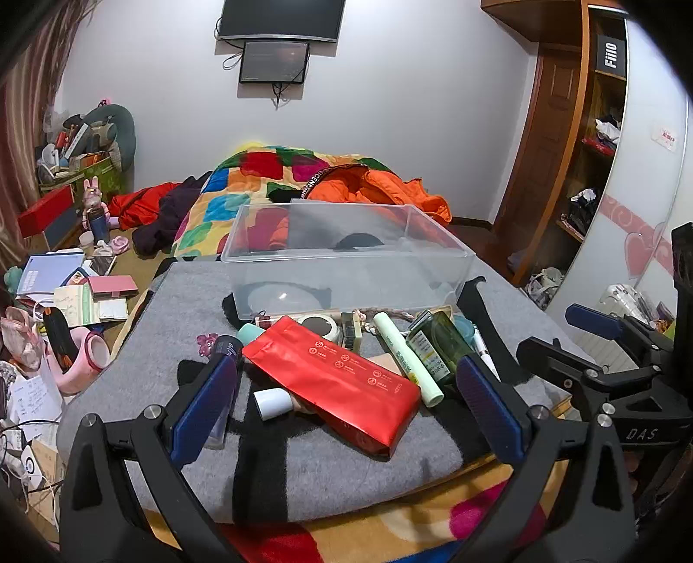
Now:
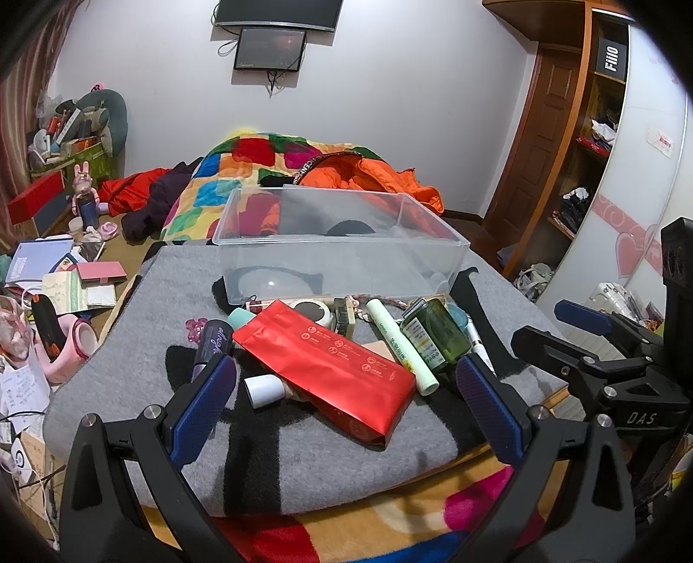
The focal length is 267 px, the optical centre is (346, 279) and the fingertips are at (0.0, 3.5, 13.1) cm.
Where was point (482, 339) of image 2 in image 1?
[489, 349]
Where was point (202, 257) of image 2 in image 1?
[212, 273]
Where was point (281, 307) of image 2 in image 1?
[289, 322]
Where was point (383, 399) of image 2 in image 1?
[388, 411]
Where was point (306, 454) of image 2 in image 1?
[312, 465]
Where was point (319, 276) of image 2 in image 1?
[328, 291]
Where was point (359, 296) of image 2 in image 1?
[367, 309]
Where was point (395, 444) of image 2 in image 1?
[400, 455]
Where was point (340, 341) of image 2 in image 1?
[347, 355]
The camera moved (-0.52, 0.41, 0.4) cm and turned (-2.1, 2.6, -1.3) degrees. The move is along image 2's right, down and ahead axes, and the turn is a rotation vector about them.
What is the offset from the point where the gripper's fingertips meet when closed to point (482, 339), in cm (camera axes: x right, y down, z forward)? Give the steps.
In image 1: (489, 349)
Lens distortion: too large to triangulate
Depth ≈ 25.5 cm
Right of the camera ≈ 14.6 cm
Down from the camera ≈ 6.4 cm
Offset = (right, down, depth) − fingertips = (14.6, 6.4, 25.5) − (0.0, 3.5, 13.1) = (14.6, 2.9, 12.4) cm
Would closing now pinch that exact spot? no
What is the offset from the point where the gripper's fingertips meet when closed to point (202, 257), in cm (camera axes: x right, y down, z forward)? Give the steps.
In image 1: (212, 273)
Lens distortion: too large to triangulate
Depth ≈ 29.4 cm
Right of the camera ≈ -17.8 cm
Down from the camera ≈ -2.7 cm
Offset = (right, down, depth) − fingertips = (-17.8, -2.7, 29.4) − (0.0, 3.5, 13.1) = (-17.8, -6.2, 16.3) cm
Would closing now pinch that exact spot? no
